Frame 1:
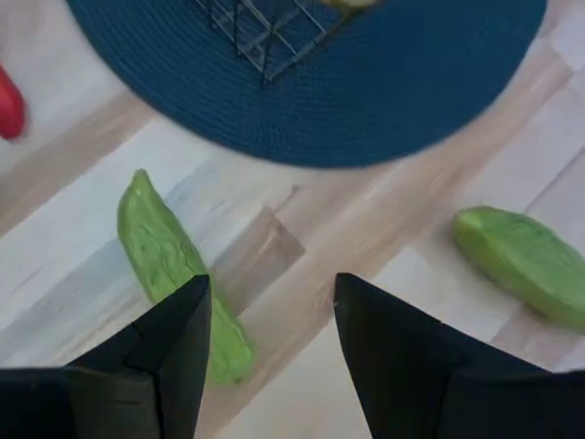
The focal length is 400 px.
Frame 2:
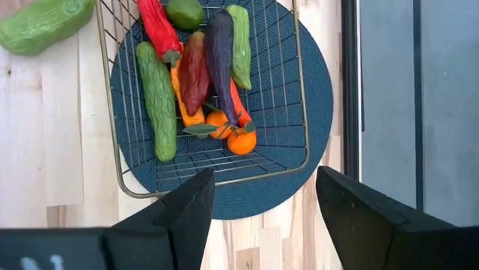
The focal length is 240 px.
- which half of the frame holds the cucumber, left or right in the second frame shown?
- Left
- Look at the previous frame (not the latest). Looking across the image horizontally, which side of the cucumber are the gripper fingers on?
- Left
